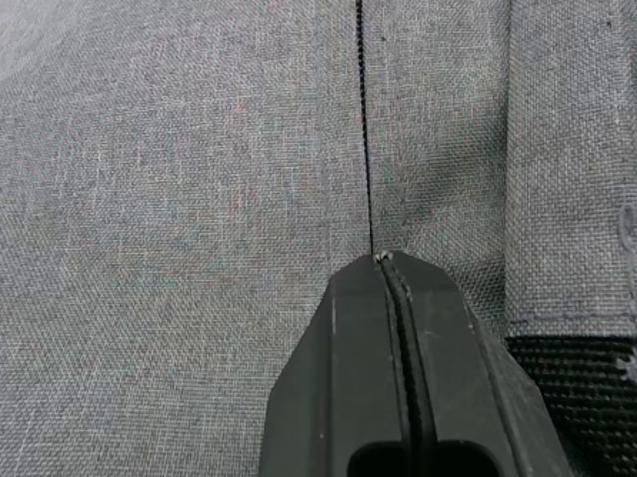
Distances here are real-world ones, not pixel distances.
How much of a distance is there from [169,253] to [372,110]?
48mm

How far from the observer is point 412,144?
0.10 meters

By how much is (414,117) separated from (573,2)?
1.47 inches

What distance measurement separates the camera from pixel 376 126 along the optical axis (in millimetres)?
105

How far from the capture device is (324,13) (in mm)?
115

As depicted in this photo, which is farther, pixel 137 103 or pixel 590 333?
pixel 137 103

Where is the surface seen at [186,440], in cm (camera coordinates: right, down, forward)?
(-2.1, 3.2, 9.0)

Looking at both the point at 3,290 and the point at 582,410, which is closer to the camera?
the point at 582,410

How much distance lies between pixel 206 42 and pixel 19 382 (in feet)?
0.25

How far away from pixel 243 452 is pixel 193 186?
0.05 meters

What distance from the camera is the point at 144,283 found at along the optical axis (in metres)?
0.11

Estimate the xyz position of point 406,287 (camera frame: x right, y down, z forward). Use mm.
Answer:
(12, 7, 76)

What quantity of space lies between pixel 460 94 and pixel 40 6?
11.6 centimetres

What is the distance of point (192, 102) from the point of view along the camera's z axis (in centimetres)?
11.5

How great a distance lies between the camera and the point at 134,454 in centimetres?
9.2

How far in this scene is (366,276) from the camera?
80 mm

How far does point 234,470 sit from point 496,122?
73 millimetres

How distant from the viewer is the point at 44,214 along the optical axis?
11.5 cm

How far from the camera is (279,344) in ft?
0.32

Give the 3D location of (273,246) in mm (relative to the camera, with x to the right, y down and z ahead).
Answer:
(-8, 1, 105)
